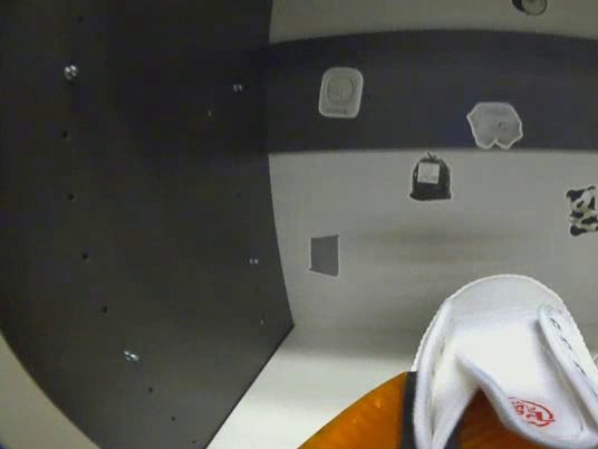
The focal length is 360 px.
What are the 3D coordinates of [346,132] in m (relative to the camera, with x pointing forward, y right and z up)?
(0.295, 0.038, 0.089)

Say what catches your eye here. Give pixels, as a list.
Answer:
- held shoe [501, 359]

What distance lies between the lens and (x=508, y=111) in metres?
0.239

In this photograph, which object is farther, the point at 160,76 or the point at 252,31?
the point at 252,31

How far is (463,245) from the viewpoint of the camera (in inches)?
11.63

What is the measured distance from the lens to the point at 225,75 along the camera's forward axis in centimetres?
25.3

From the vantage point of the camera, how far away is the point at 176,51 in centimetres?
19.6

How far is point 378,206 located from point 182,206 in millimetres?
171

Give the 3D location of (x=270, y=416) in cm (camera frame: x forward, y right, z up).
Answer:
(24.7, -3.7, -16.8)

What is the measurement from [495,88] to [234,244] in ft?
0.836

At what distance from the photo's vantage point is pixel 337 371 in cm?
29.9

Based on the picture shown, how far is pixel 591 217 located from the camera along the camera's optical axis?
24.1cm

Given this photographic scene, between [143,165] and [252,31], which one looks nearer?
[143,165]

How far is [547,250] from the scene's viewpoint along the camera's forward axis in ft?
0.879

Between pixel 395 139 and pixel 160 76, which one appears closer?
pixel 160 76

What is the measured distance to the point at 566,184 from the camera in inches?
9.50

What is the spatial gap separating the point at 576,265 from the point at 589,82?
200mm

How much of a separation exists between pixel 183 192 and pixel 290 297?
199mm
